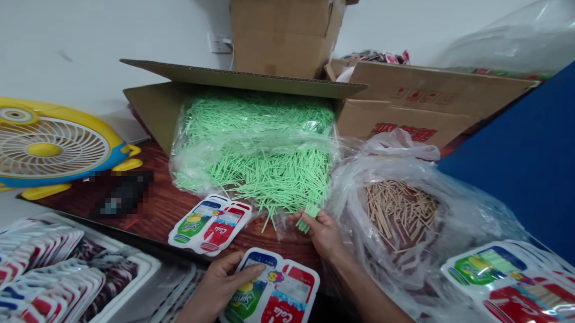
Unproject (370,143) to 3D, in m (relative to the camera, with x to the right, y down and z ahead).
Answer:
(0.249, -0.072, 0.473)

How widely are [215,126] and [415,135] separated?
76.7 cm

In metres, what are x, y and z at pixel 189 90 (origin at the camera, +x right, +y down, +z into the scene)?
(-0.312, -0.303, 0.495)

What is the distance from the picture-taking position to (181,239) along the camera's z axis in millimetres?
332

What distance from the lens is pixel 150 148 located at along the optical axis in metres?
0.60

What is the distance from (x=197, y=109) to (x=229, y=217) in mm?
442

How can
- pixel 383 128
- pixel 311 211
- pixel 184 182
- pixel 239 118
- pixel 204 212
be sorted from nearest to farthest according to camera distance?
pixel 311 211 → pixel 204 212 → pixel 184 182 → pixel 239 118 → pixel 383 128

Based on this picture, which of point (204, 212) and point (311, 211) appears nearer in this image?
point (311, 211)

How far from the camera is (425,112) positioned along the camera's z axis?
568 millimetres

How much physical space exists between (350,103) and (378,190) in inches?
14.41

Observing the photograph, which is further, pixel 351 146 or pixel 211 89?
pixel 211 89

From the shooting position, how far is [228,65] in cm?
83.1

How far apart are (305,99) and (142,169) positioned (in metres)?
0.63

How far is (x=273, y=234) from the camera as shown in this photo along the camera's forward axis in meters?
0.37

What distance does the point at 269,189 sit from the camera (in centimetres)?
44.2

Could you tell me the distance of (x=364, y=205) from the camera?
0.45m

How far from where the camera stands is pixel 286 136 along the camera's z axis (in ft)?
1.70

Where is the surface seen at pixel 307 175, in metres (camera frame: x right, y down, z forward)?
(0.064, 0.058, 0.503)

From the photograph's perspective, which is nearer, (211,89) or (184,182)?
(184,182)

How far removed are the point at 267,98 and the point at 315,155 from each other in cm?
32.6

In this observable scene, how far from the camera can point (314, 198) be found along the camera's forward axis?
44.8 cm

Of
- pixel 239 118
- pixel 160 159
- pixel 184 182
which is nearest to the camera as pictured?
pixel 184 182

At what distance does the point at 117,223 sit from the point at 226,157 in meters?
0.32
